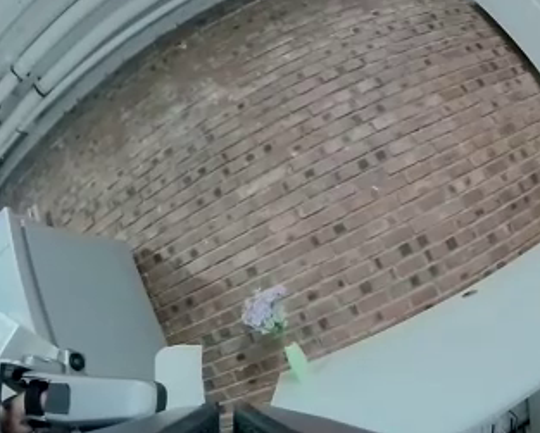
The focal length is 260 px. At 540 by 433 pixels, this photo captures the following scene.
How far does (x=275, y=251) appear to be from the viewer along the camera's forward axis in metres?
1.035

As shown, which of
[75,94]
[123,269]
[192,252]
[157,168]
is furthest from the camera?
[75,94]

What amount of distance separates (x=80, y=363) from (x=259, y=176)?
98.4 centimetres

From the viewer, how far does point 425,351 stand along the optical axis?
615mm

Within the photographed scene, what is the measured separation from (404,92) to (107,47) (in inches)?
59.28

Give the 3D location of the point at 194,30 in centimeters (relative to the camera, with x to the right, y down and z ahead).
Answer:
(-38.9, -109.4, 134.9)

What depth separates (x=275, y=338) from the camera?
962 millimetres

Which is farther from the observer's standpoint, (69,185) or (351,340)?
(69,185)

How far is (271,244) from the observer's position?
104.2 centimetres

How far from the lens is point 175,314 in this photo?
40.46 inches

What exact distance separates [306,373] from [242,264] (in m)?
0.487

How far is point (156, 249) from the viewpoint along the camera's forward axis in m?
1.099

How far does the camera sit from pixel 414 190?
102.1cm

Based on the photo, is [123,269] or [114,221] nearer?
[123,269]

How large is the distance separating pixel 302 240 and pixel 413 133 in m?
0.658

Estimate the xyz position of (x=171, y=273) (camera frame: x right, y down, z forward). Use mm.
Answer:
(-433, 245, 1068)

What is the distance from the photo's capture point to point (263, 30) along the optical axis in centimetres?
127.7
